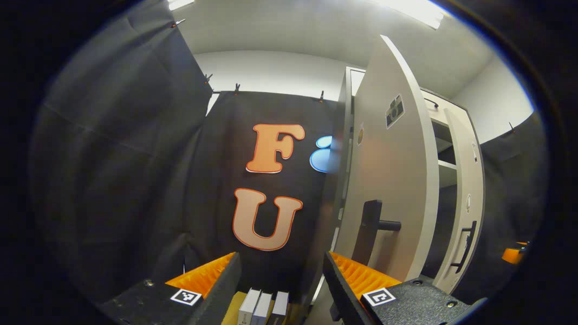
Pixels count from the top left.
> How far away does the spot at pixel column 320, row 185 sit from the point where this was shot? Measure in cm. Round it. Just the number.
79
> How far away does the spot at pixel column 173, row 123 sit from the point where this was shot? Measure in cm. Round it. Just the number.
61
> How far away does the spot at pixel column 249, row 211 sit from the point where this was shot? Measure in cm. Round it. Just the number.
75
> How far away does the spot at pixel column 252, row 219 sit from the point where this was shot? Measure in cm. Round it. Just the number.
74
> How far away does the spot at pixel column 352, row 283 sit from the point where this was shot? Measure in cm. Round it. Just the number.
8
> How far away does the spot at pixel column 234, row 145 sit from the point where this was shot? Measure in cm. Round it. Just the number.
86
